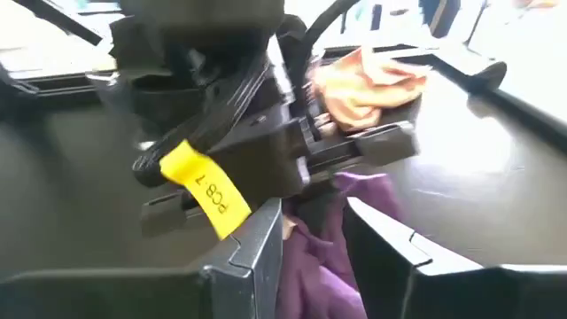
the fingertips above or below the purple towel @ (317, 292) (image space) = above
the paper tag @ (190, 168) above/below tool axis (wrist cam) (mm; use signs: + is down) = -10
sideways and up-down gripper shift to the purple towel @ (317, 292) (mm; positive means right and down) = [7, 84]
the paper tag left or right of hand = left
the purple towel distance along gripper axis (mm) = 41
